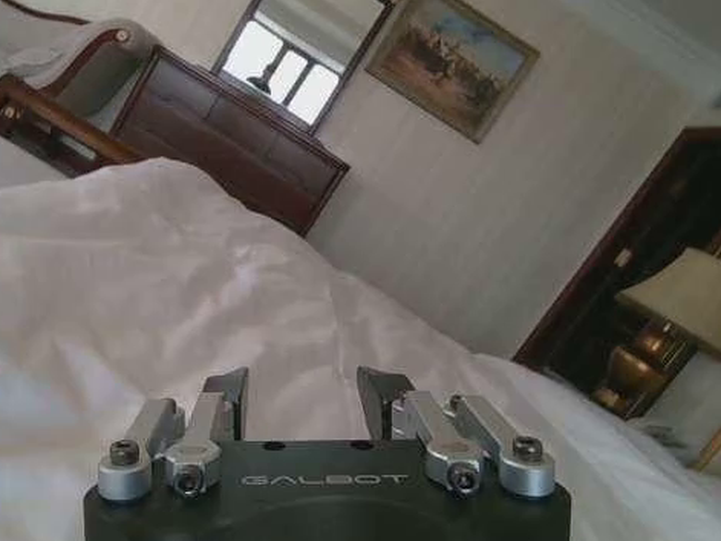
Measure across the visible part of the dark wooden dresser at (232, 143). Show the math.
Actual size ≈ 112.6 cm
Edges: (132, 90), (329, 195)
Size in pixels = √((329 − 132)² + (195 − 90)²) = 223 px
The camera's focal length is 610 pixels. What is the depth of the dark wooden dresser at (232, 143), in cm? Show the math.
Distance from the camera = focal length × actual size / size in pixels = 610 × 112.6 / 223 = 308.0 cm
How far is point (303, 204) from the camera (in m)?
3.10
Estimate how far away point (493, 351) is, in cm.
372.5
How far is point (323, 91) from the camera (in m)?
3.46
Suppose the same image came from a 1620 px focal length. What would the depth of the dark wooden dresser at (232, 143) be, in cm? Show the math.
Distance from the camera = focal length × actual size / size in pixels = 1620 × 112.6 / 223 = 818.0 cm
